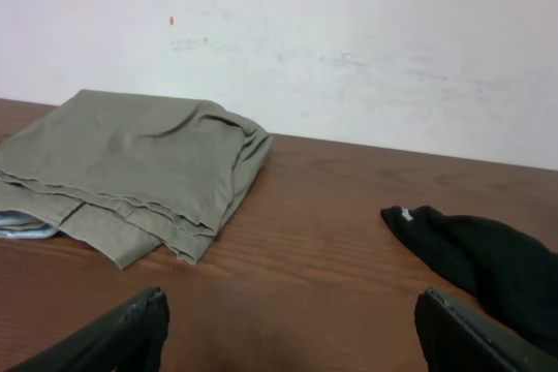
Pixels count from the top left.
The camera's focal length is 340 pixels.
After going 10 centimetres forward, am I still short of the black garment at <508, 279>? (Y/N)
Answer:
Y.
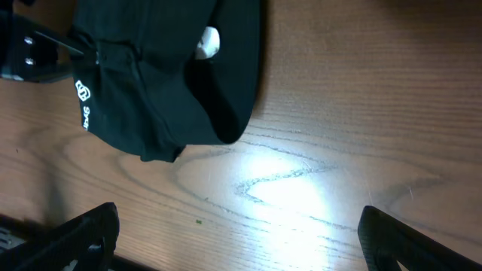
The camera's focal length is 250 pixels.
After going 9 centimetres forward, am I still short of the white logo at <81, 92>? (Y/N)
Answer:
Y.
